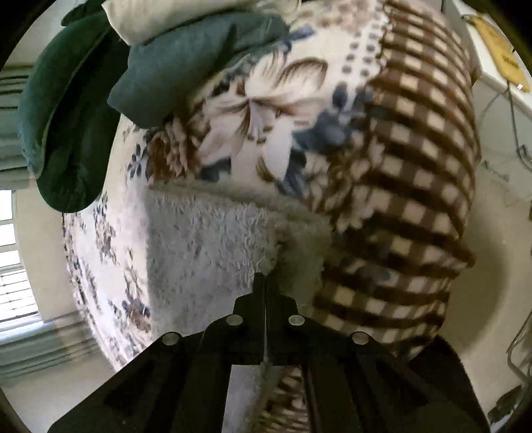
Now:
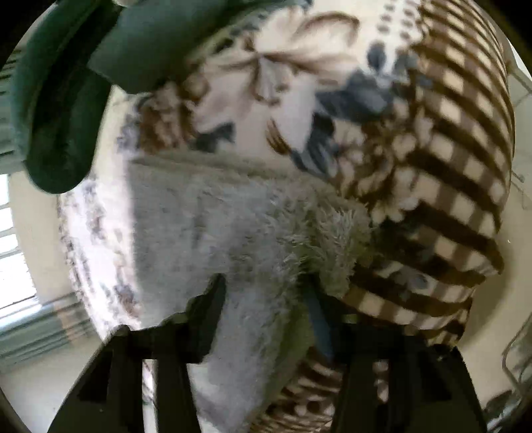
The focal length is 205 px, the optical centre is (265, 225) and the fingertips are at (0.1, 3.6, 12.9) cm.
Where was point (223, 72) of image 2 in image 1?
[221, 114]
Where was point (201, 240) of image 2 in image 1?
[202, 252]
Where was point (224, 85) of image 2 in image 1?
[222, 125]
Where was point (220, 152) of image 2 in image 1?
[221, 181]
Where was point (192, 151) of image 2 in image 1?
[198, 180]
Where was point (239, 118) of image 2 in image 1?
[234, 153]
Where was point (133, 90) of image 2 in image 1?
[145, 125]
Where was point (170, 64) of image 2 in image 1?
[175, 102]
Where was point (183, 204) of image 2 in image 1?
[190, 224]
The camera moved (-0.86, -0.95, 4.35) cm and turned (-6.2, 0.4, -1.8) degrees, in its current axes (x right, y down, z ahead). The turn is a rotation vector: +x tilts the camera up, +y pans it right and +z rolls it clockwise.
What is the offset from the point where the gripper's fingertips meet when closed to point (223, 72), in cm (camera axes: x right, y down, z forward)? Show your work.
Match in image 1: (221, 114)
Lens distortion: too large to triangulate
Depth by eye ≈ 14.9 cm
Right of the camera ≈ -3.8 cm
Down from the camera ≈ -14.2 cm
From the fingertips = (right, down, depth) − fingertips = (-3.8, -14.2, 14.9) − (0.1, 3.6, 12.9) = (-3.9, -17.8, 2.0) cm
Between the fingers? no
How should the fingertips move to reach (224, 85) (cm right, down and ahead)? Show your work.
Match in image 1: (222, 125)
Lens distortion: too large to triangulate
Depth by eye ≈ 15.1 cm
Right of the camera ≈ -3.6 cm
Down from the camera ≈ -12.7 cm
From the fingertips = (right, down, depth) − fingertips = (-3.6, -12.7, 15.1) − (0.1, 3.6, 12.9) = (-3.7, -16.3, 2.2) cm
Between the fingers? no
